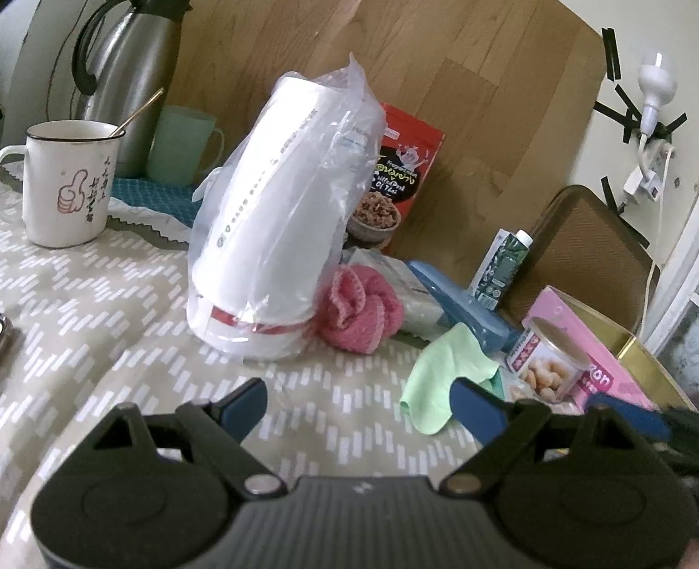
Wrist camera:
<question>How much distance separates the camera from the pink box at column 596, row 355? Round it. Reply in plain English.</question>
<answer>That's 31 cm.</answer>
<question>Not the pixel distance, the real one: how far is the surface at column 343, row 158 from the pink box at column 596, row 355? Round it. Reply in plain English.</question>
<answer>Looks like 35 cm.</answer>
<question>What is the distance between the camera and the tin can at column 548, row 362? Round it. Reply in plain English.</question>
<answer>Its depth is about 28 cm.</answer>
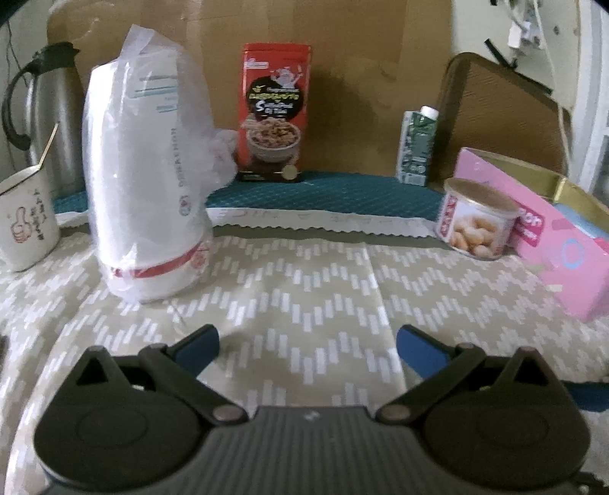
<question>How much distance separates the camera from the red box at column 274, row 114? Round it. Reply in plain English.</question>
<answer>That's 32 cm.</answer>
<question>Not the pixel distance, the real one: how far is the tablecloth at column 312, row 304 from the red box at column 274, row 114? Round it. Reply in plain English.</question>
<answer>Looks like 26 cm.</answer>
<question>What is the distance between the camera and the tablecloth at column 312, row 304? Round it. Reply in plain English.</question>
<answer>Its depth is about 18 cm.</answer>
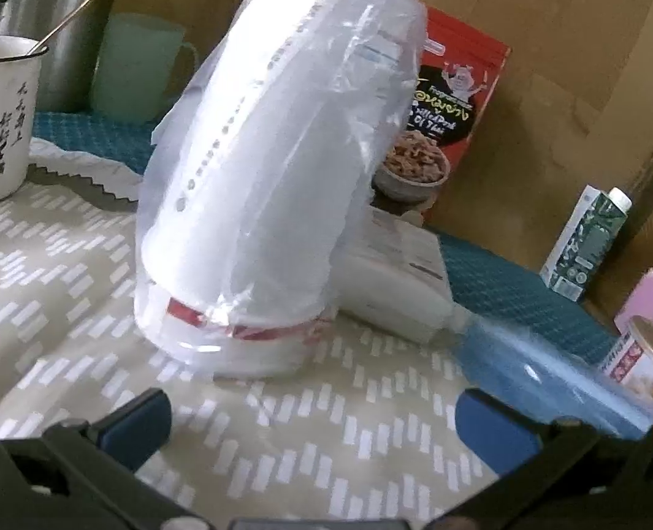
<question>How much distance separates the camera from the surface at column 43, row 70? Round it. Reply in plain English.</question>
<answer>That's 34 cm.</answer>
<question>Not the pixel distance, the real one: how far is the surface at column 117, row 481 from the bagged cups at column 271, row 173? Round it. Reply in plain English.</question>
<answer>Looks like 10 cm.</answer>
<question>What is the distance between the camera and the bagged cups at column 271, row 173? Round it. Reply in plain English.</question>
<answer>Its depth is about 14 cm.</answer>
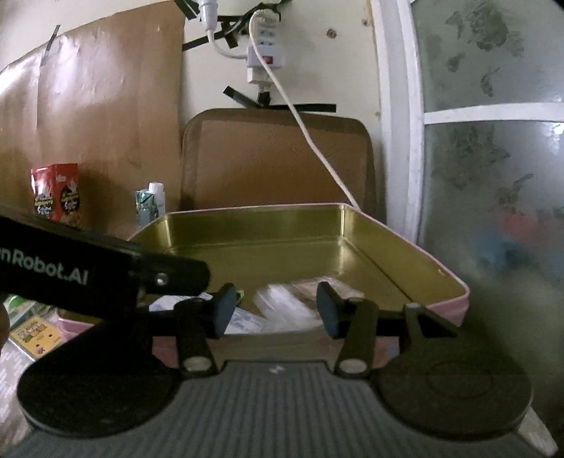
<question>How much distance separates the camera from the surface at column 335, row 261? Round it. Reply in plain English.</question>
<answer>That's 37 cm.</answer>
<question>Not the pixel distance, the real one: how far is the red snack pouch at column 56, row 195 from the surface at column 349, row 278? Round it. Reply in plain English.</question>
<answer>Looks like 54 cm.</answer>
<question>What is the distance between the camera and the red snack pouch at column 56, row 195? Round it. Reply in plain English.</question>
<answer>Its depth is about 38 cm.</answer>
